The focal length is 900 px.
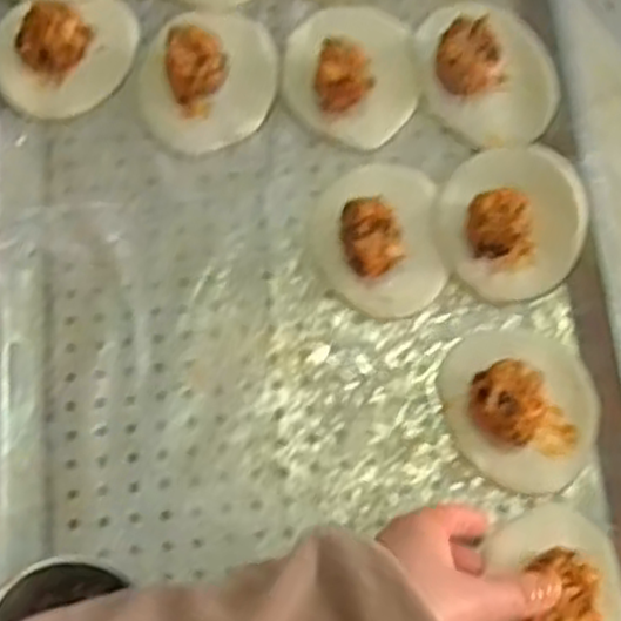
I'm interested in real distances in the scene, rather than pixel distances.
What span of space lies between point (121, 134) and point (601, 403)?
33.6cm

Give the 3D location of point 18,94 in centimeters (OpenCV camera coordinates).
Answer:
(-17.9, -13.1, 58.2)

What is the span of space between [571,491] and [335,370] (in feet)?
0.494

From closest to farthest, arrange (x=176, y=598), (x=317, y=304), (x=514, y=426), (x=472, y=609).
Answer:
(x=176, y=598), (x=472, y=609), (x=514, y=426), (x=317, y=304)

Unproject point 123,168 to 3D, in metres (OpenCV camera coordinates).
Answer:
(-0.115, -0.086, 0.574)

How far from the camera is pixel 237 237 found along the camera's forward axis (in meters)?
0.550

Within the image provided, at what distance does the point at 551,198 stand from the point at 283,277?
165mm

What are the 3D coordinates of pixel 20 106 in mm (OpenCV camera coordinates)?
(-178, -124, 581)

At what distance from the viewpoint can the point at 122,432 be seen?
512 mm

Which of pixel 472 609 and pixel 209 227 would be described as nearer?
pixel 472 609

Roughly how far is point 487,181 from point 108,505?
290 millimetres

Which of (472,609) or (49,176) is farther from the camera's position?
(49,176)

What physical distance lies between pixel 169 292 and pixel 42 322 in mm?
75

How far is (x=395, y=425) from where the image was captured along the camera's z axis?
1.666ft

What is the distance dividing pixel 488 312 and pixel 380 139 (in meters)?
0.132

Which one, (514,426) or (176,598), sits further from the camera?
(514,426)

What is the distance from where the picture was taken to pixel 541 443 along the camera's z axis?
0.485m

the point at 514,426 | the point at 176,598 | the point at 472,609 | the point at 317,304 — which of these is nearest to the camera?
the point at 176,598

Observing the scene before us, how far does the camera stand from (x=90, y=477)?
503 millimetres

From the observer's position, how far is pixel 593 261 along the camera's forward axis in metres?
0.517

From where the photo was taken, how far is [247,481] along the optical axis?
50.0 centimetres

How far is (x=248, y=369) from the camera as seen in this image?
0.524 metres

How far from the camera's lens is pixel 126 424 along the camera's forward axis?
1.686 feet
